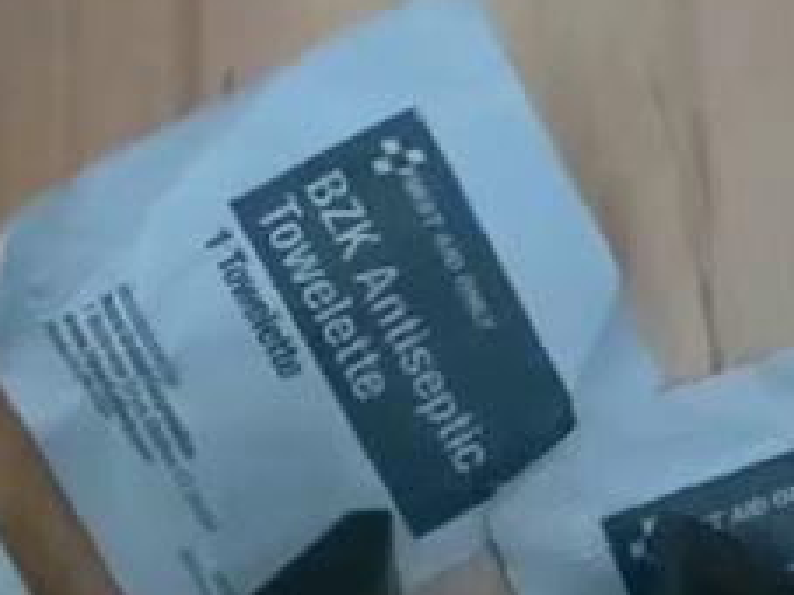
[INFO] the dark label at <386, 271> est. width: 0.02 metres
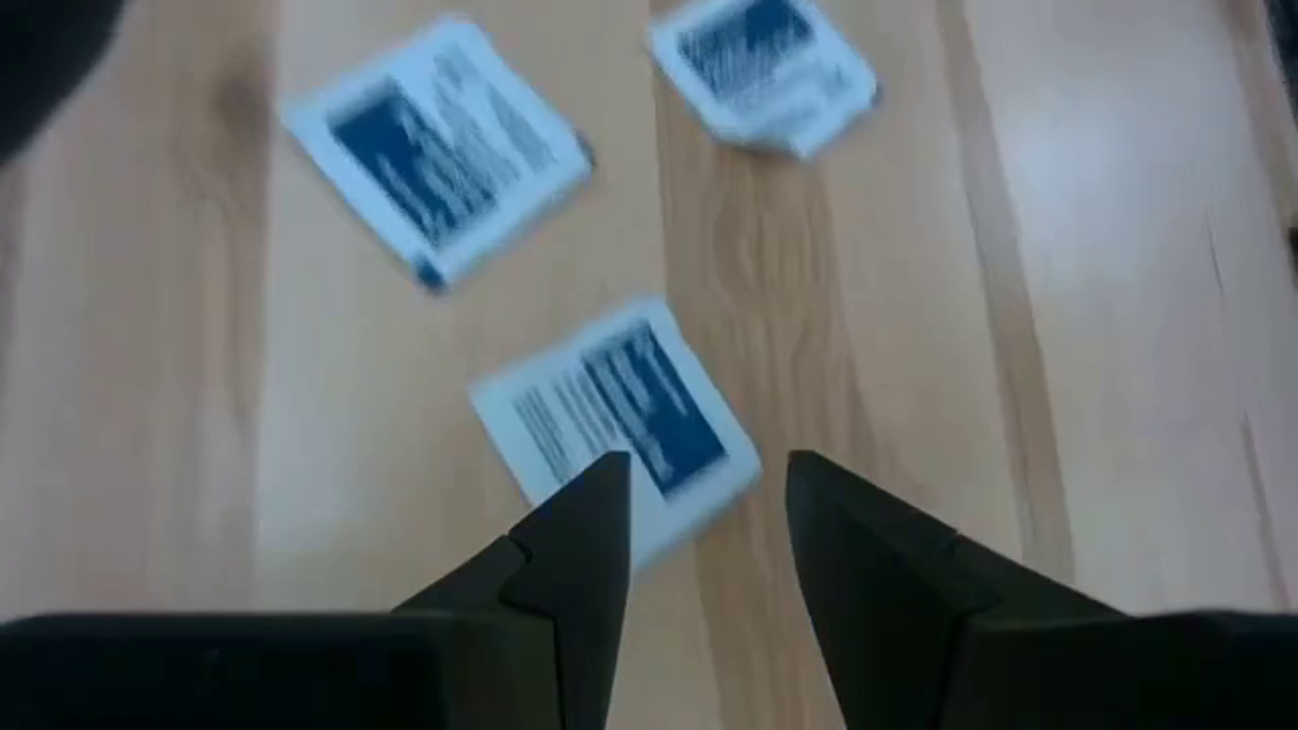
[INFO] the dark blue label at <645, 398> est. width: 0.02 metres
